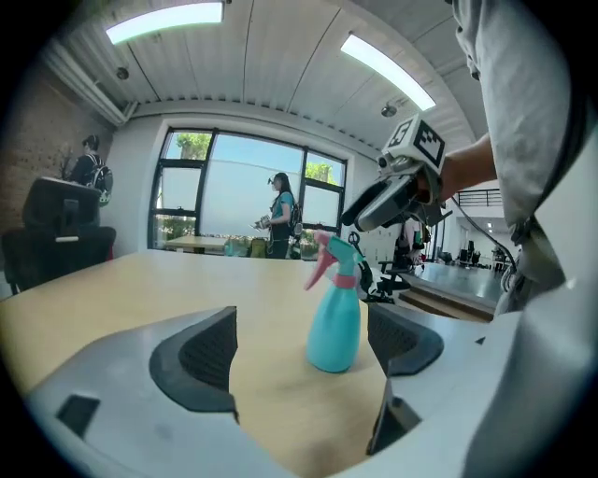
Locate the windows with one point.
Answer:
[250, 191]

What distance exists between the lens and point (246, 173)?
2203 millimetres

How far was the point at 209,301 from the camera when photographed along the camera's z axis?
0.33m

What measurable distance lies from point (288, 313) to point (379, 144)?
3.23 m

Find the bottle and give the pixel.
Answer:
[335,314]

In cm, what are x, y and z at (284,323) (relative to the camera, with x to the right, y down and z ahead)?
(-3.8, 20.4, 30.5)

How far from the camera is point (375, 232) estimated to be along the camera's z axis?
220.5 centimetres

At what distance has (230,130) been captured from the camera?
192.8 cm

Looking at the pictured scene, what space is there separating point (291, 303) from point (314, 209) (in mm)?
2343

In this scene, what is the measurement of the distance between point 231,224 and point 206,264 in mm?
1787

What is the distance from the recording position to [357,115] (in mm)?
1683

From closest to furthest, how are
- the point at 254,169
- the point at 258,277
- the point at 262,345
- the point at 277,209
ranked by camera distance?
1. the point at 262,345
2. the point at 258,277
3. the point at 277,209
4. the point at 254,169

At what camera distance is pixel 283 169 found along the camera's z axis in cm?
239.0

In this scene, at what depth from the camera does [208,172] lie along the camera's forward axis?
1.99 meters

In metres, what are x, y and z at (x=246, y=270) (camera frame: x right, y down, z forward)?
(-0.260, 0.155, 0.641)

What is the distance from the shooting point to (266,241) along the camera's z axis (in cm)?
221.6

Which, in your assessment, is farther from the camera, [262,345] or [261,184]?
[261,184]

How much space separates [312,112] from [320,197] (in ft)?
4.86

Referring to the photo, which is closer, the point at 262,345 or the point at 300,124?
the point at 262,345
